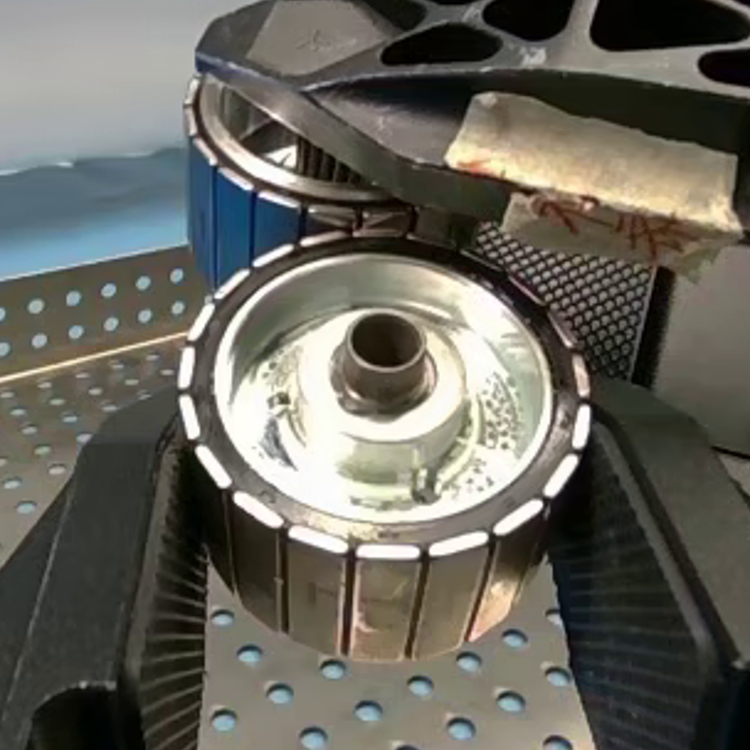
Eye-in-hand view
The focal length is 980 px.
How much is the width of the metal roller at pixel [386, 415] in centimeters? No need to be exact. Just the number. 3
